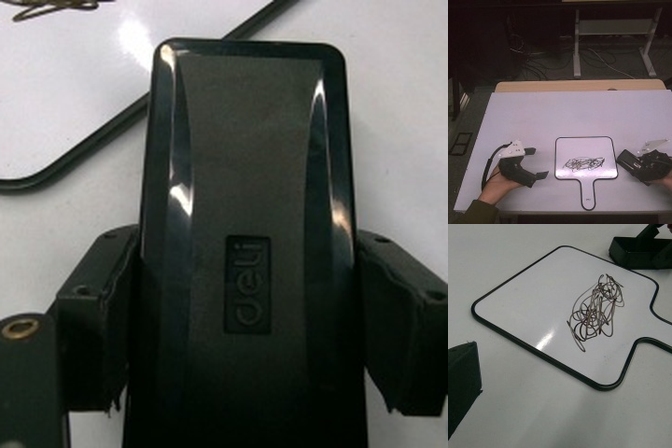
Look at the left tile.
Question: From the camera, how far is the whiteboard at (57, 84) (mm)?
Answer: The depth at the whiteboard at (57, 84) is 120 mm.

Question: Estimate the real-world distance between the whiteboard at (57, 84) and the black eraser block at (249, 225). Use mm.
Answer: From the whiteboard at (57, 84) to the black eraser block at (249, 225) it is 80 mm.

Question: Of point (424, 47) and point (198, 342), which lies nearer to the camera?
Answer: Out of point (424, 47) and point (198, 342), closest to the camera is point (198, 342).

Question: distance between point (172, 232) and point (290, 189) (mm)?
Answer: The segment joining point (172, 232) and point (290, 189) has a length of 25 mm.

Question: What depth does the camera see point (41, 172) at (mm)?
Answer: From the lens, point (41, 172) is about 112 mm away.

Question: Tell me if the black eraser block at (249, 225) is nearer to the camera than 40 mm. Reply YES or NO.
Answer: NO

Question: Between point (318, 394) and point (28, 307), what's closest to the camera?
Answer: Of point (318, 394) and point (28, 307), the shallower in depth is point (318, 394).

